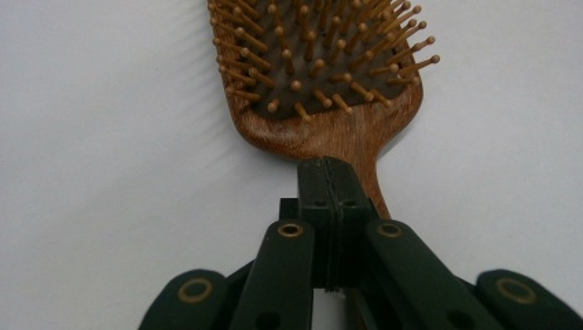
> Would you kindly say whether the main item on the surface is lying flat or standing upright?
Lying flat
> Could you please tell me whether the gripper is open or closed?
The gripper is closed.
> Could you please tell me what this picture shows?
A brown wooden paddle hairbrush rests on a plain pale surface, with a dark gripper in front of its handle.
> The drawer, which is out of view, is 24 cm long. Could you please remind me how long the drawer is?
The drawer is 24 cm long.
> Compare point (466, 161) with point (369, 167): which one is closer to the camera?
Point (369, 167)
> Check whether the distance from the camera to point (216, 35) exceeds 2 inches.
Yes
> I'd like the distance from the camera to the wooden paddle hairbrush seen at (323, 76). (Unit: inches)
3.9 inches
